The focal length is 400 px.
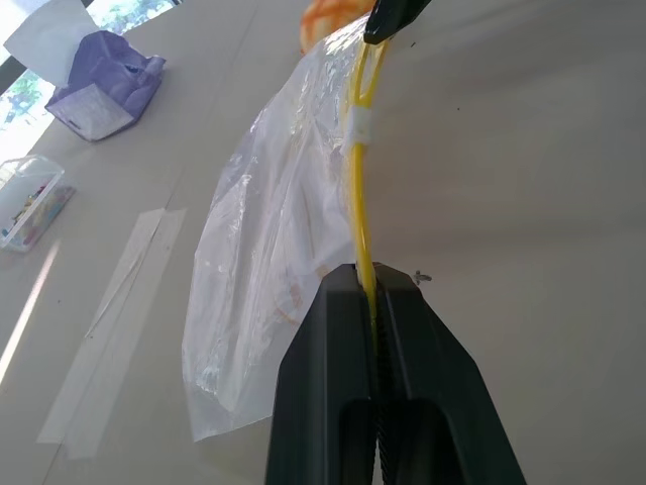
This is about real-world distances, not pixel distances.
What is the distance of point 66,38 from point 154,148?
18.2cm

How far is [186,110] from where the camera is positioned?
1.338ft

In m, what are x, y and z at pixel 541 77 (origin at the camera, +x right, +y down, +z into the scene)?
(0.113, -0.088, 0.203)

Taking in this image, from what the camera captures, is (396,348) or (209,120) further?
(209,120)

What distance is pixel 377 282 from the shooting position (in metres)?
0.081

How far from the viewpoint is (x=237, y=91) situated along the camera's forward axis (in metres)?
0.372

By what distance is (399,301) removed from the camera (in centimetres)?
7.4

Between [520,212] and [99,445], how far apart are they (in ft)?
0.786

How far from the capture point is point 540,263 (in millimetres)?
153

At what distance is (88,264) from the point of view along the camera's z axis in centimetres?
32.6

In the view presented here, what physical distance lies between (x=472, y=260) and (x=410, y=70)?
154mm

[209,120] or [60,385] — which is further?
[209,120]

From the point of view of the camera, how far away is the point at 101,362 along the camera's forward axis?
24.7cm

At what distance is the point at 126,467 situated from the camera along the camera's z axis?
0.192m

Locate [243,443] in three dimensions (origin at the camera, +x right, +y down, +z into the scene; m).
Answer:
(-0.034, 0.083, 0.169)

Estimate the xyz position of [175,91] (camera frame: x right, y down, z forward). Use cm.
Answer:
(-17.0, -18.0, 45.4)

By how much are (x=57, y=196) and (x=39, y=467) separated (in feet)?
0.966

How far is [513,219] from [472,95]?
90mm

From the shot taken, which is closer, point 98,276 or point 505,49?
point 505,49

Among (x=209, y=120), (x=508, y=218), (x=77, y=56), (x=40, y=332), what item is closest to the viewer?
(x=508, y=218)

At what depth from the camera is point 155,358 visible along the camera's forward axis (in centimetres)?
22.5

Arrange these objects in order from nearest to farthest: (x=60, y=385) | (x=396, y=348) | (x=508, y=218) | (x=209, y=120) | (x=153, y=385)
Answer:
(x=396, y=348), (x=508, y=218), (x=153, y=385), (x=60, y=385), (x=209, y=120)

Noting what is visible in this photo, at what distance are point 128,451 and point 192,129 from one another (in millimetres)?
278
